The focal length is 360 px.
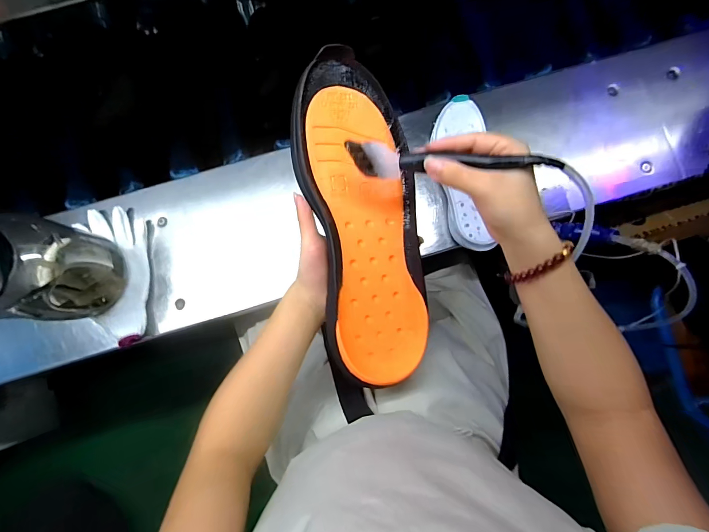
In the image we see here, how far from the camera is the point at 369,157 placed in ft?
1.066

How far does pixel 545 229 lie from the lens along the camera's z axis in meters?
0.297

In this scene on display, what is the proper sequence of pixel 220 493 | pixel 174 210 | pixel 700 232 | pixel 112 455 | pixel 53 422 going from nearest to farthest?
pixel 220 493 → pixel 174 210 → pixel 700 232 → pixel 53 422 → pixel 112 455

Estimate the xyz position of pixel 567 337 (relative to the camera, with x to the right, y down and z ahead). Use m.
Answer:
(0.185, 0.062, 0.311)

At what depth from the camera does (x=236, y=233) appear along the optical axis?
0.598 metres

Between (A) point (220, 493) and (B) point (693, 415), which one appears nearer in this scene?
(A) point (220, 493)

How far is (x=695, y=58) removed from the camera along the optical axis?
1.903ft

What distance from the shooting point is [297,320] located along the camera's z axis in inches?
14.77

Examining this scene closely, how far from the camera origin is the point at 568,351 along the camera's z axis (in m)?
0.312

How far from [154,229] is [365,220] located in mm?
387

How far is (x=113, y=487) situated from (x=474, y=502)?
1482mm

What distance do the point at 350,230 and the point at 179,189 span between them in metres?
0.354

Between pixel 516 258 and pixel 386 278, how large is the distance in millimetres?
128

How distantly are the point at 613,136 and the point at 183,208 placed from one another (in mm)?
708

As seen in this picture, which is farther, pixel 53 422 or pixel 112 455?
pixel 112 455

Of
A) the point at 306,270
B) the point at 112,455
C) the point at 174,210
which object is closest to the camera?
the point at 306,270

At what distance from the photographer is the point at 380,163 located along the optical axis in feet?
1.070

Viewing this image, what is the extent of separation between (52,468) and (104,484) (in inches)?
6.48

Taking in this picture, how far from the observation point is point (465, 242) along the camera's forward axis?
0.546 m

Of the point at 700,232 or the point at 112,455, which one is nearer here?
the point at 700,232

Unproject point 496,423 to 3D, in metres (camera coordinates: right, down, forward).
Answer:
(0.166, 0.184, 0.420)

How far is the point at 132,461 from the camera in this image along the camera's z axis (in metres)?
1.244

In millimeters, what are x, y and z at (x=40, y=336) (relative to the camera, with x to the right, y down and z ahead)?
(-481, 108, 548)
